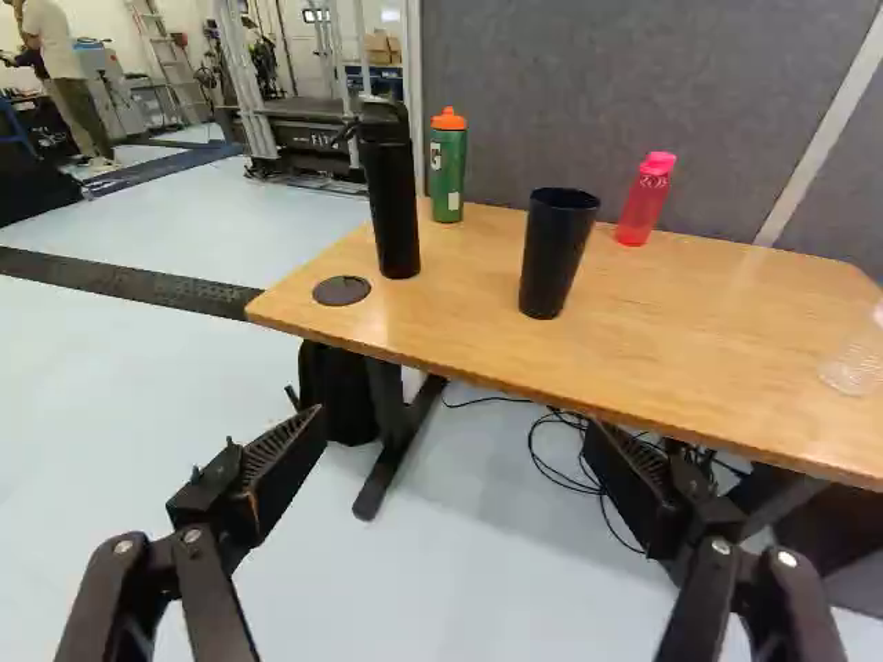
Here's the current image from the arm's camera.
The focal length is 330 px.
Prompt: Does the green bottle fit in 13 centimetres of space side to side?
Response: yes

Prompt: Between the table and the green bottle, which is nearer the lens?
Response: the table

